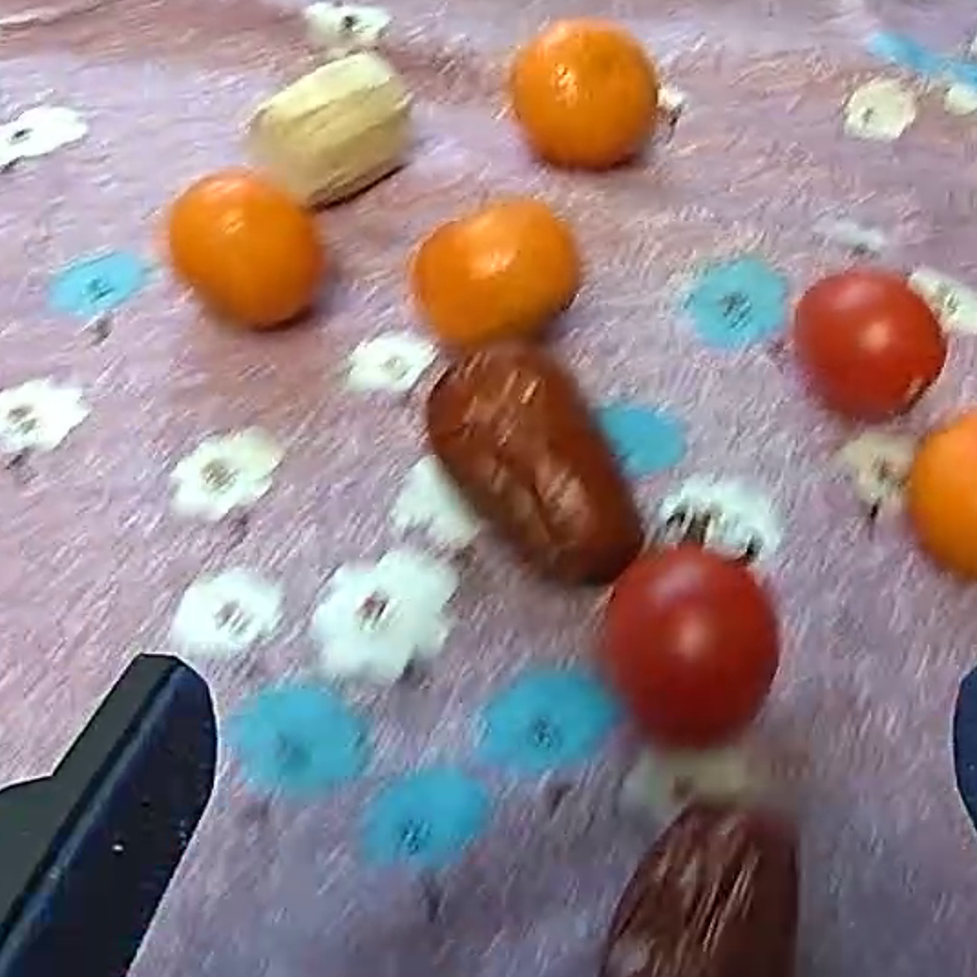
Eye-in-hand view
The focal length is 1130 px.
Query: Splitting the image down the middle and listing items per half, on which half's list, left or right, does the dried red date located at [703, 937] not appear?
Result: left
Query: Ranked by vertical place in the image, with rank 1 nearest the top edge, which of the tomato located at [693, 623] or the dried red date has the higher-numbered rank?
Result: the dried red date
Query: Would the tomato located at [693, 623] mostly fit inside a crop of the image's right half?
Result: yes
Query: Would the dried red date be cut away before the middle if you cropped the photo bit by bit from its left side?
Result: no
